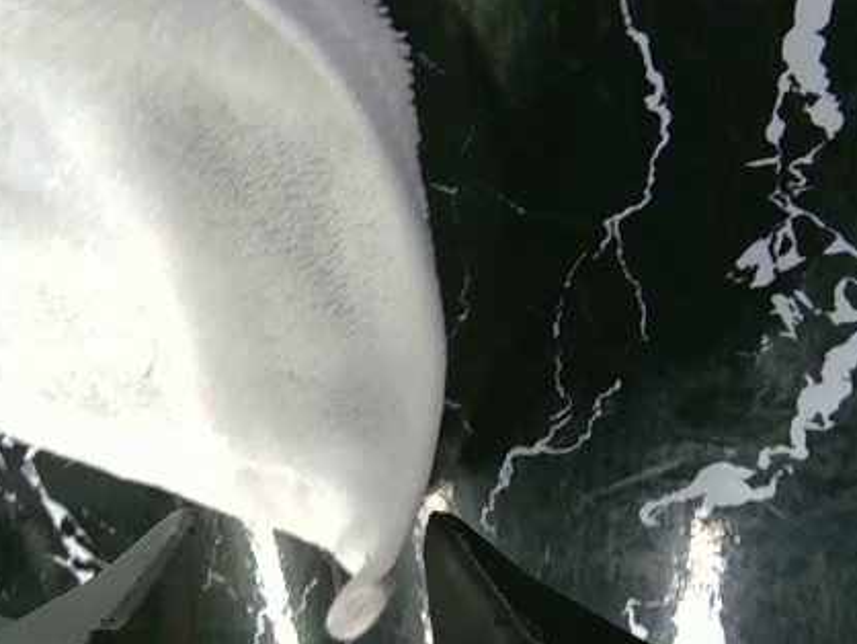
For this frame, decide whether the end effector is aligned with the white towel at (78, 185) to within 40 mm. no
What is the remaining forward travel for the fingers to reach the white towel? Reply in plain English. In the gripper's forward direction, the gap from the tips to the white towel measures 39 mm.
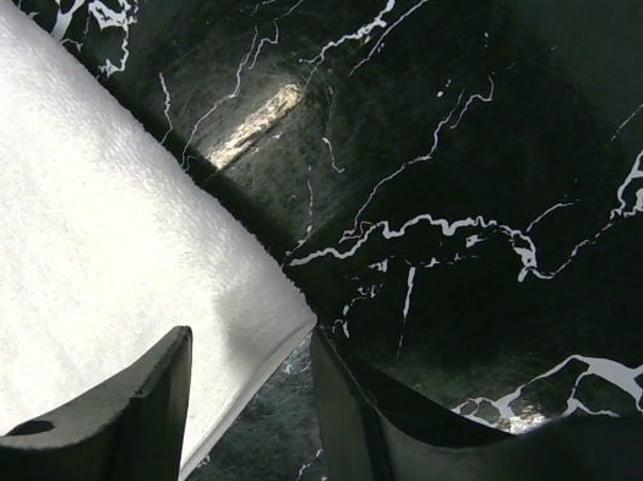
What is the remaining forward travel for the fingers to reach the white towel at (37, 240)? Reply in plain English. In the gripper's forward direction, the gap from the tips to the white towel measures 69 mm.
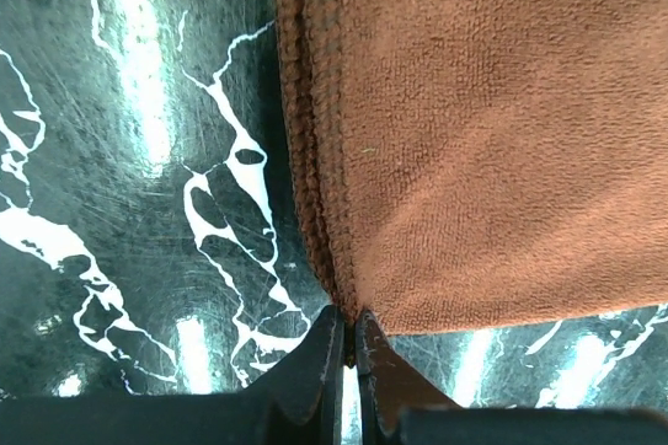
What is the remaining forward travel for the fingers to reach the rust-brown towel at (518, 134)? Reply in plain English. In the gripper's forward direction, the gap from the tips to the rust-brown towel measures 28 mm.
